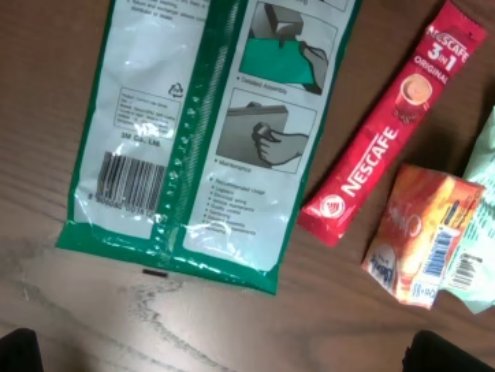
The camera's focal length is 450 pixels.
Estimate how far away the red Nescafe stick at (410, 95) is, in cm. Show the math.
True span ~ 15.4 cm
Edges: (312, 232), (467, 16)
Apparent span = sqrt((467 - 312)**2 + (232 - 16)**2) = 266 px
Distance = focal length * true span / apparent span = 450 * 15.4 / 266 = 26.1 cm
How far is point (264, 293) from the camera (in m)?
0.295
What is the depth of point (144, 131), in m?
0.253
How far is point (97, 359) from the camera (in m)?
0.298
